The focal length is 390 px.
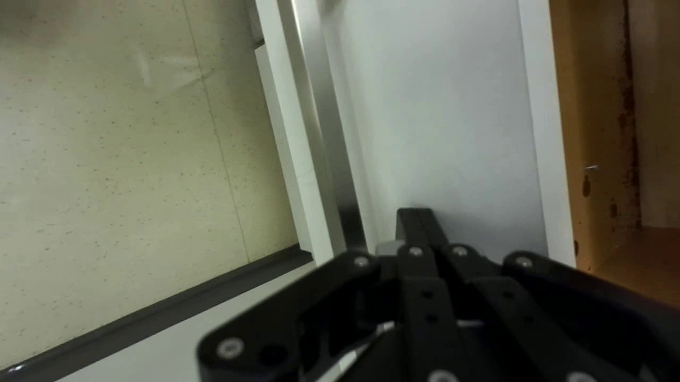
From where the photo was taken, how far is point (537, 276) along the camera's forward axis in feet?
0.371

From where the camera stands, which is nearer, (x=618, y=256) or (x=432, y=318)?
(x=432, y=318)

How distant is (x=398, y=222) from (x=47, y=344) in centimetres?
84.7

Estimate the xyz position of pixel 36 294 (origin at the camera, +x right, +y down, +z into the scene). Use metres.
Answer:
(-0.564, 0.188, 0.719)

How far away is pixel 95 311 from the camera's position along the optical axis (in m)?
0.769

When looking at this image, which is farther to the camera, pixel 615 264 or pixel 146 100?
pixel 146 100

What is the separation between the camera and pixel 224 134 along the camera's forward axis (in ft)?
3.018

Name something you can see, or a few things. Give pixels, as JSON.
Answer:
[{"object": "pale flat panel", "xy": [452, 106]}]

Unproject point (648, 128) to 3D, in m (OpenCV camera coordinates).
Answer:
(0.383, -0.080, 0.489)

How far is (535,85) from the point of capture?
4.79 inches

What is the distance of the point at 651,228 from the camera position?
0.519 metres

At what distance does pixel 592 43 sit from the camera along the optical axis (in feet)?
1.418

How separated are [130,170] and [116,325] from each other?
31.3 centimetres

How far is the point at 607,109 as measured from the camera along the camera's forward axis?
1.503 ft

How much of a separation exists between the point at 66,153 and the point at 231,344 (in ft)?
2.751

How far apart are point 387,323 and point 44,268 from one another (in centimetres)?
83.2

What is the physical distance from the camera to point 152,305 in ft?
2.727

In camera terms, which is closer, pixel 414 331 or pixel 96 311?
pixel 414 331
